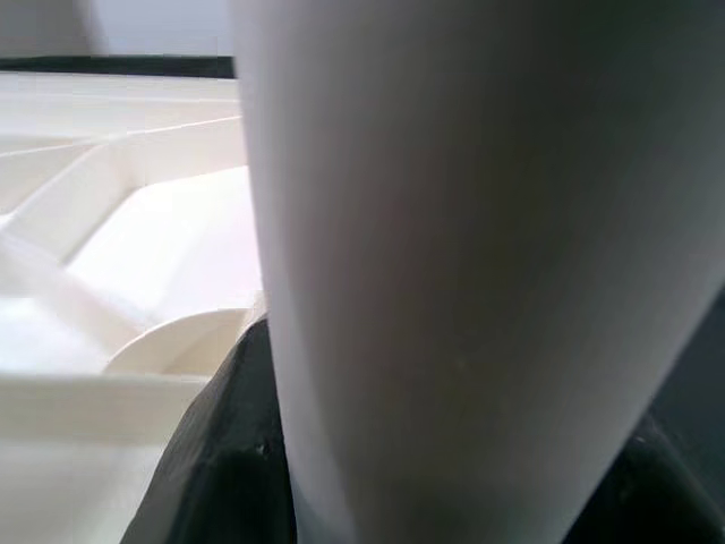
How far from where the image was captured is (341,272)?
5.6cm

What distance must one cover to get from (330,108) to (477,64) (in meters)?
0.02

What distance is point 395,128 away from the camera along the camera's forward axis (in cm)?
4.7

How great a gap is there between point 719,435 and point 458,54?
63mm

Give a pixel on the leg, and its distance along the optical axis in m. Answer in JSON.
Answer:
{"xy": [454, 249], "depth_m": 0.051}

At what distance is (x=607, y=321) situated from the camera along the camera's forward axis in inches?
2.21

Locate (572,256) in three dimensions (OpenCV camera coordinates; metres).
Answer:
(0.023, -0.001, 0.051)

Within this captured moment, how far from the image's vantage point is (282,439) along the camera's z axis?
0.06 m

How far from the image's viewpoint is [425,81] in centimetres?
4.5

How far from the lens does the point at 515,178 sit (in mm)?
47

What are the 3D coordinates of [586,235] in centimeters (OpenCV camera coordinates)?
(2.4, -0.4, 5.0)

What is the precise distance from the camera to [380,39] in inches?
1.77

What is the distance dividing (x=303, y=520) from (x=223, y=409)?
0.065 ft

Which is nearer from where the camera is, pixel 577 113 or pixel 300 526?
pixel 577 113

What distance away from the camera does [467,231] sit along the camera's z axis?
5.0 cm

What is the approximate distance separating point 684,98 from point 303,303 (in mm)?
48

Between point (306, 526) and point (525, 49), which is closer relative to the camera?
point (525, 49)
